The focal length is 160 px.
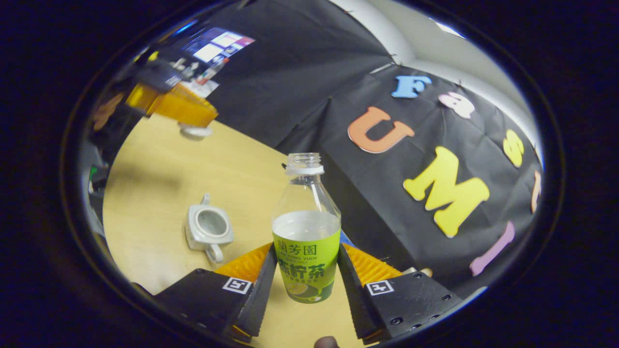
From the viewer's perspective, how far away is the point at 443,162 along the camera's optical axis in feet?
1.68

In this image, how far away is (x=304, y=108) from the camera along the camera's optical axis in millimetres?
1082

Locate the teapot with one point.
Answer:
(208, 228)

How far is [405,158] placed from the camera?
24.60 inches

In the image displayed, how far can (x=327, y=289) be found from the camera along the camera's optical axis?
0.12m

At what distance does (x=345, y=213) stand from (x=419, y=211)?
330 mm

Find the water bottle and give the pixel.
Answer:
(307, 227)

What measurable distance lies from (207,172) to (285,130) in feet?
3.05

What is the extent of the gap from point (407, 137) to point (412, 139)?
0.03 m

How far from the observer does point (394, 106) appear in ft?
2.58

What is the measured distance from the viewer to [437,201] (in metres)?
0.47

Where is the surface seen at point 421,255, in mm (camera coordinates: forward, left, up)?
(409, -427, -340)

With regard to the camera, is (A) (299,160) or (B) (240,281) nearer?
(B) (240,281)

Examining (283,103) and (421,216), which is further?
(283,103)

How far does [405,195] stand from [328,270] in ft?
1.94

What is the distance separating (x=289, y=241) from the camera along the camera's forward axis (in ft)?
0.33

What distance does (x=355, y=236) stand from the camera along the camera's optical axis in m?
0.61

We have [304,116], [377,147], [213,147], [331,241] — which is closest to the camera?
[331,241]

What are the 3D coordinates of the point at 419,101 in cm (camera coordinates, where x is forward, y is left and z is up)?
(70.5, -71.0, 56.6)
